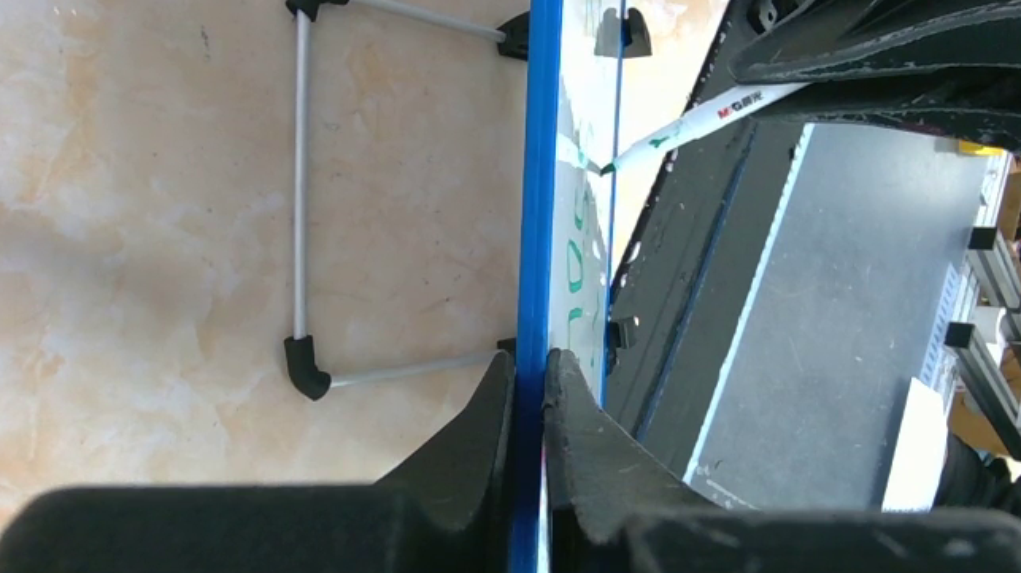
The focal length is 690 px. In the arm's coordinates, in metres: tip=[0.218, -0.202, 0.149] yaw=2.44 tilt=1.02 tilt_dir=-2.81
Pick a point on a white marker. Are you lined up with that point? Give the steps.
White marker: pixel (737, 100)
Going straight down, the gripper lands at: (293, 317)
Offset right in the image ≈ 0.103 m
Offset up in the image ≈ 0.075 m
Image right, in the arm's axes = (cos(yaw), sin(yaw)) = (cos(2.44), sin(2.44)) = (-0.764, 0.645)
Image up, in the arm's axes = (-sin(yaw), cos(yaw)) = (-0.645, -0.764)
Move = offset right * image right + offset up * image up = 0.103 * (-0.764, 0.645) + 0.075 * (-0.645, -0.764) = (-0.127, 0.009) m
Target = tip + move = (0.218, -0.202) + (-0.127, 0.009) = (0.091, -0.193) m
Length of the move = sqrt((-0.127)^2 + 0.009^2) = 0.127 m
Lined up (within 0.02 m)? 0.127 >= 0.02, so no
